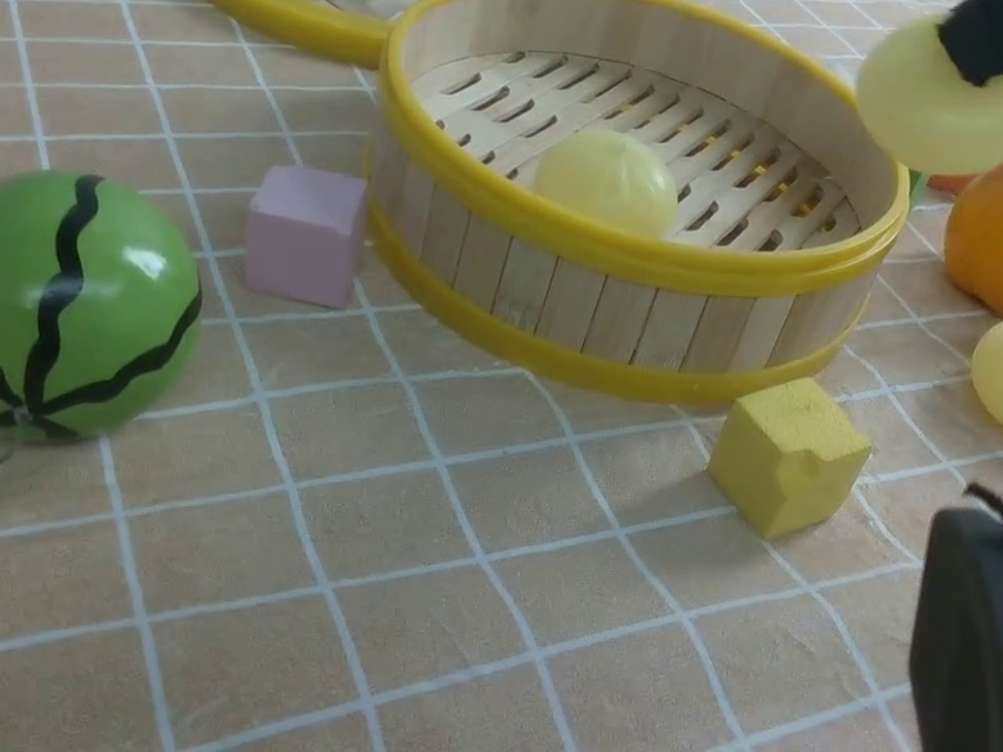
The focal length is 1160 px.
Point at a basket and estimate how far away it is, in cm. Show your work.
Position in the image: (689, 317)
Edge pixels: (380, 130), (883, 256)
Size in pixels = √((883 − 380)² + (256 − 130)²) = 519 px
Actual size ≈ 19.3 cm
Distance = focal length × actual size ÷ size in pixels = 1160 × 19.3 ÷ 519 = 43.1 cm
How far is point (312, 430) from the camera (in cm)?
37.7
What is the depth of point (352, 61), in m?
0.566
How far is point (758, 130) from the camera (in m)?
0.558
